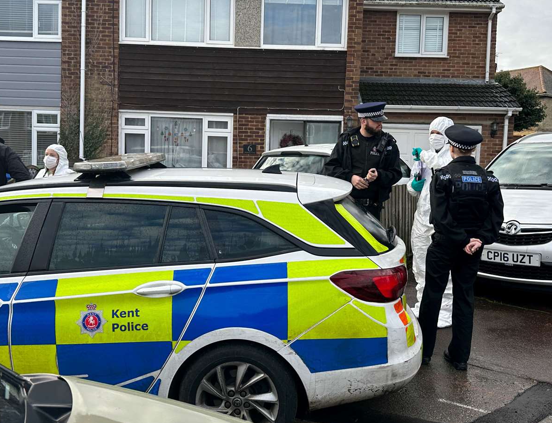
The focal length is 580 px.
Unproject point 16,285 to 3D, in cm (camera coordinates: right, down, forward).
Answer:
(-142, 40, 316)

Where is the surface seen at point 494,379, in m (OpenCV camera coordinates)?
(1.60, 1.23, 4.30)

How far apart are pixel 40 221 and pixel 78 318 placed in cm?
62

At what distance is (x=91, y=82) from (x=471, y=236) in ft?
37.5

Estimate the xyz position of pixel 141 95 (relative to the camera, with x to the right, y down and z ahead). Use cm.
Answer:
(-319, -275, 1365)

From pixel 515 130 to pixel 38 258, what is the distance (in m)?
33.7

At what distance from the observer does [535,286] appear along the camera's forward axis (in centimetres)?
582

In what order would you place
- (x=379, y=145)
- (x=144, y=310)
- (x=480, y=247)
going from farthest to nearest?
(x=379, y=145) → (x=480, y=247) → (x=144, y=310)

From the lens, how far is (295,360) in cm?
307

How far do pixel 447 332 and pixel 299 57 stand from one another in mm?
9406

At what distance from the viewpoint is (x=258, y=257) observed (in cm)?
316

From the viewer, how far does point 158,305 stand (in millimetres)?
3087

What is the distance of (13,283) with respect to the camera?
125 inches

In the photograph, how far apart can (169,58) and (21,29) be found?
3649mm

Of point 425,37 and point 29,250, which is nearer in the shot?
point 29,250

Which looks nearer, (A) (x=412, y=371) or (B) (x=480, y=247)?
(A) (x=412, y=371)

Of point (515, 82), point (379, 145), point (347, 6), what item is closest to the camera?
point (379, 145)

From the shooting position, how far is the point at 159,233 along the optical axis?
3243mm

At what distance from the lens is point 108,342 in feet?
10.2

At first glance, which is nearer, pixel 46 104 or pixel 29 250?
pixel 29 250

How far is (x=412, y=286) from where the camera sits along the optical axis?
6.97 metres

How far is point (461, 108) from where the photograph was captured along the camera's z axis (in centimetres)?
1364

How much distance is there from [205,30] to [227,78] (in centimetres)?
124
